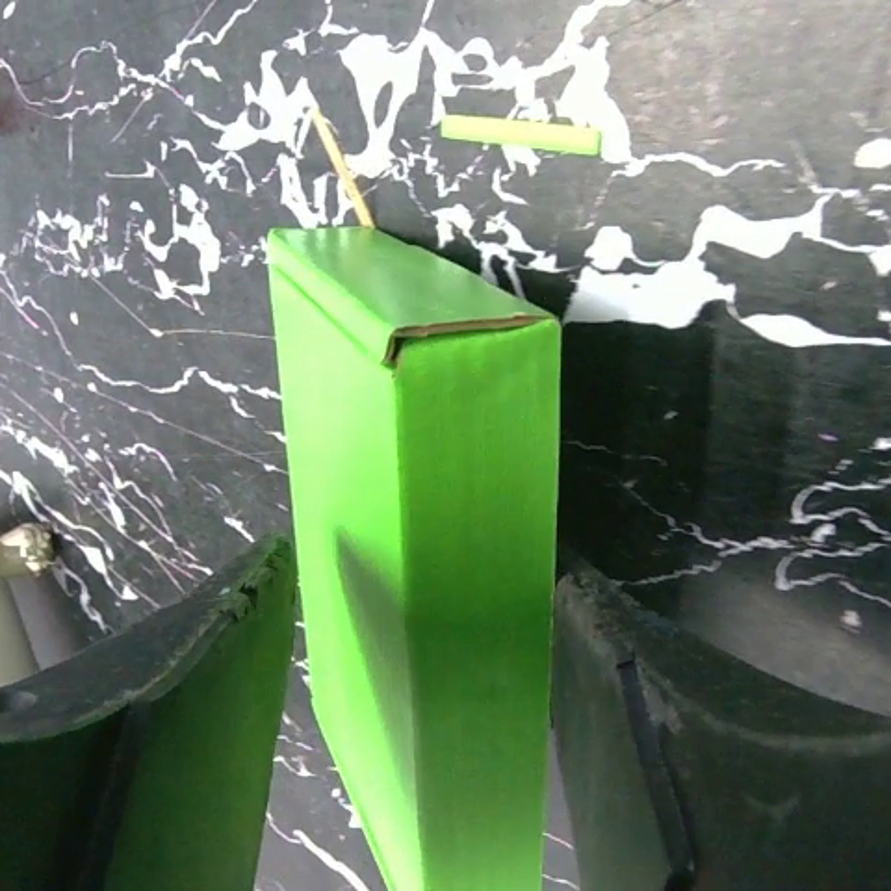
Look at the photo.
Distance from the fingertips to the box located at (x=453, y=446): 4.4cm.
